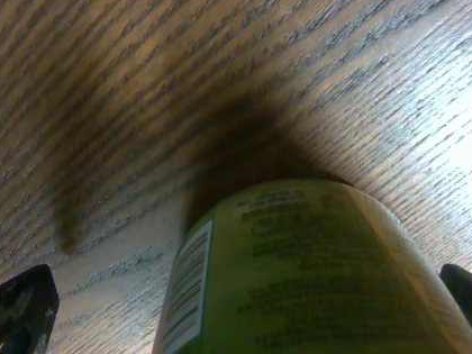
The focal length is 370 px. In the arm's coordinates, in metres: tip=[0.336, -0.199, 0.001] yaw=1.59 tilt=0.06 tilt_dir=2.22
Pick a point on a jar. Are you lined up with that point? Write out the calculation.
Jar: pixel (309, 275)
Spot straight below the gripper: (247, 256)
Offset right in the image ≈ 0.009 m
Offset up in the image ≈ 0.029 m, ignoring height (the point only appears below the landing spot because of the viewpoint)
Image right, in the arm's axes = (cos(yaw), sin(yaw)) = (cos(1.59), sin(1.59)) = (-0.019, 1.000)
Image up, in the arm's axes = (-sin(yaw), cos(yaw)) = (-1.000, -0.019)
Move = offset right × image right + offset up × image up = 0.009 × (-0.019, 1.000) + 0.029 × (-1.000, -0.019) = (-0.029, 0.008) m
New position = tip + move = (0.336, -0.199) + (-0.029, 0.008) = (0.307, -0.191) m
Distance to move = √((-0.029)² + 0.008²) = 0.030 m
Lined up (within 0.02 m)? 0.030 ≥ 0.02, so no
